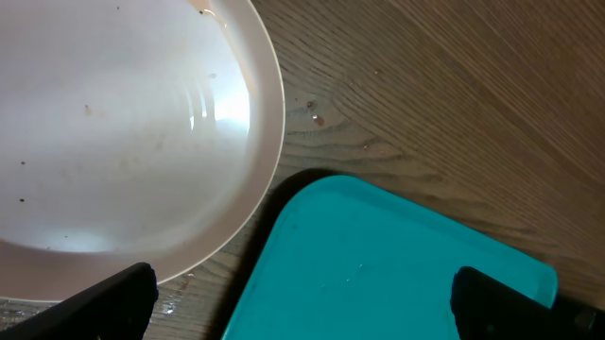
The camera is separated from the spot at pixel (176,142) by 18 centimeters.
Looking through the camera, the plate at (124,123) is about 17 centimeters away.
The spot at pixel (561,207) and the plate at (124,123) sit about 49 centimeters from each other.
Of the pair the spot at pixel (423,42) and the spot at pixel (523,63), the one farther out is the spot at pixel (523,63).
